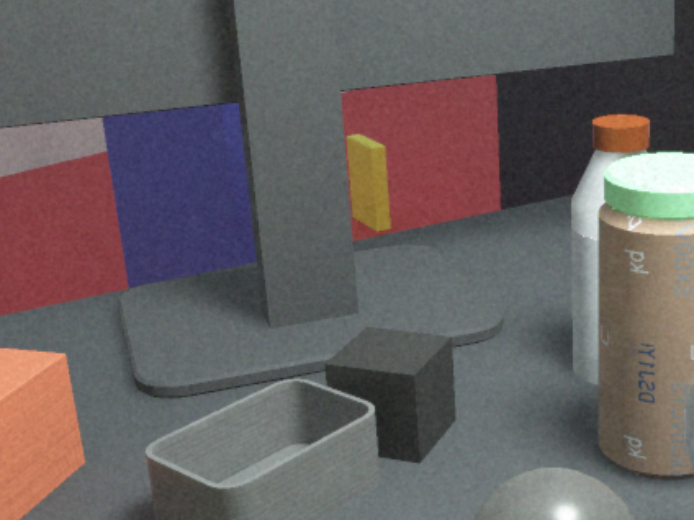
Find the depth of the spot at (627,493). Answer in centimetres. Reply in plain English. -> 53.3 cm, roughly.
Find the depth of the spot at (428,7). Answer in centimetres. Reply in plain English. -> 71.7 cm, roughly.
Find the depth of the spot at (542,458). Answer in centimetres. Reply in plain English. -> 57.0 cm, roughly.
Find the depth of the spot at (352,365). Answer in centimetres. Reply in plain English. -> 57.7 cm, roughly.
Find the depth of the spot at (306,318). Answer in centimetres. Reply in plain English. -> 73.1 cm, roughly.
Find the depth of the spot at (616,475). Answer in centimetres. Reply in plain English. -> 54.9 cm, roughly.
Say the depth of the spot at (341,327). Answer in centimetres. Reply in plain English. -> The depth is 72.0 cm.
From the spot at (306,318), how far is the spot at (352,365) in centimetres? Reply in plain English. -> roughly 15.7 cm
